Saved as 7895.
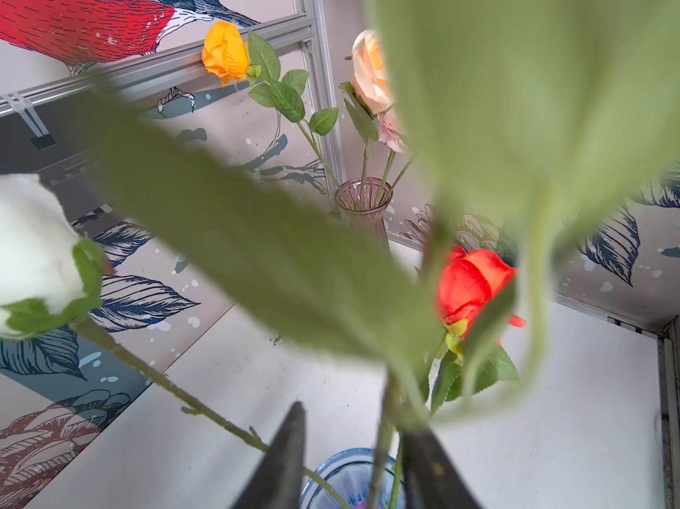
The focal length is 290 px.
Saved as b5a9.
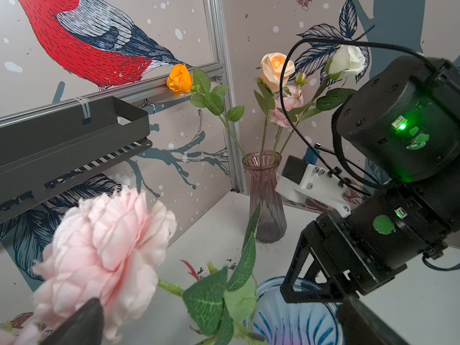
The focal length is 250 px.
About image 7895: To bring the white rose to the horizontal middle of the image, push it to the right.
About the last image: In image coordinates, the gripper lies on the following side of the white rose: left.
